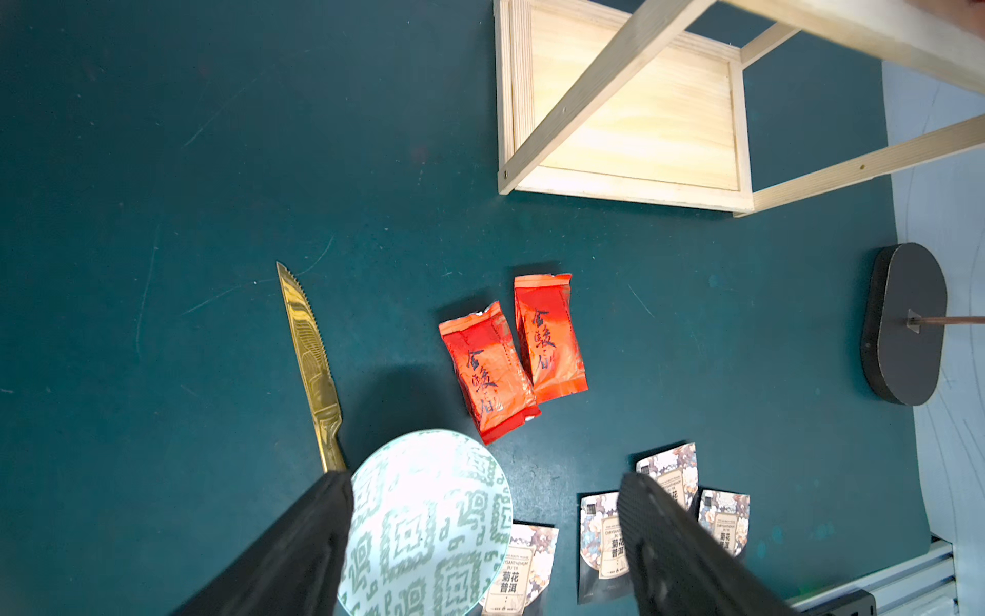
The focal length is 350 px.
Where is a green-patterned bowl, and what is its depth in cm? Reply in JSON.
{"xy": [432, 516], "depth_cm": 26.5}
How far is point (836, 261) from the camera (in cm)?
46.9
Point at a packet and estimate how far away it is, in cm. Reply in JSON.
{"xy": [477, 337], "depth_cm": 27.7}
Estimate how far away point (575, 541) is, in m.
0.315
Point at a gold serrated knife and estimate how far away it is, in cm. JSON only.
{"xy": [309, 347], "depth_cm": 25.6}
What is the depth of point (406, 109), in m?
0.293
